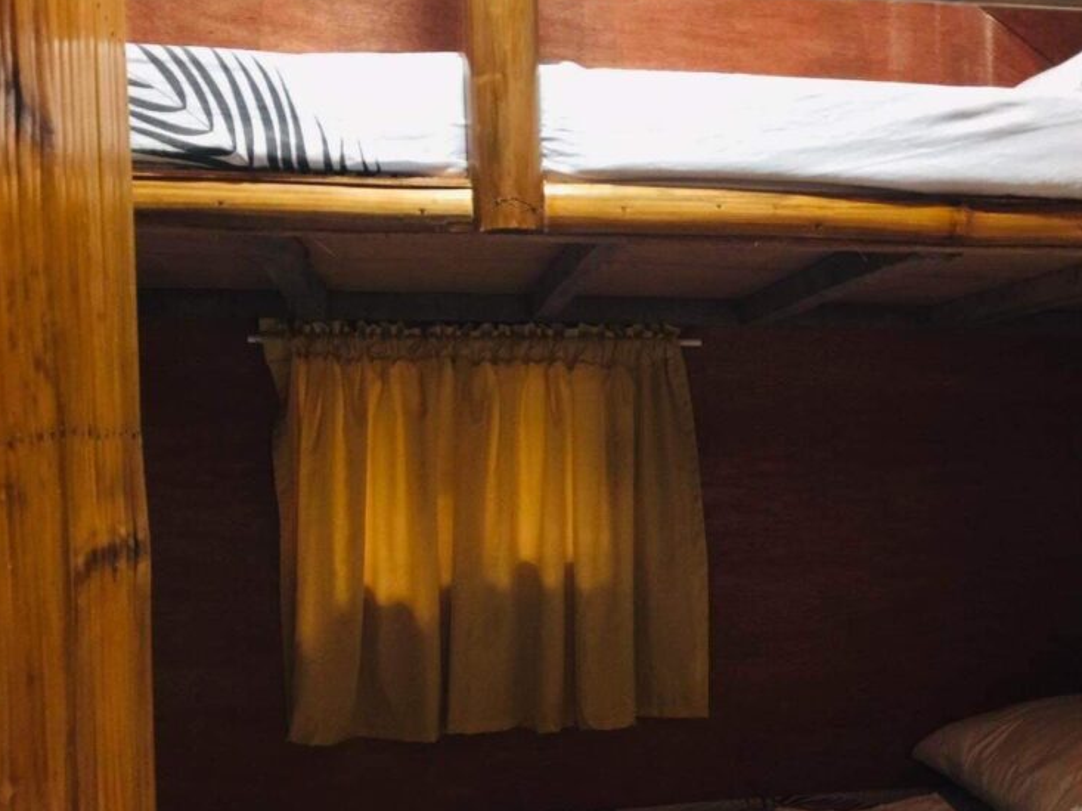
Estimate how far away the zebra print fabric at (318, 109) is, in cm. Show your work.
Edge pixels: (128, 107), (468, 117)
True size ≈ 38.8 cm
Apparent size = √((468 − 128)² + (117 − 107)²) = 340 px
Focal length ≈ 1170 px
Distance from the camera = focal length × true size ÷ apparent size = 1170 × 38.8 ÷ 340 = 133.5 cm
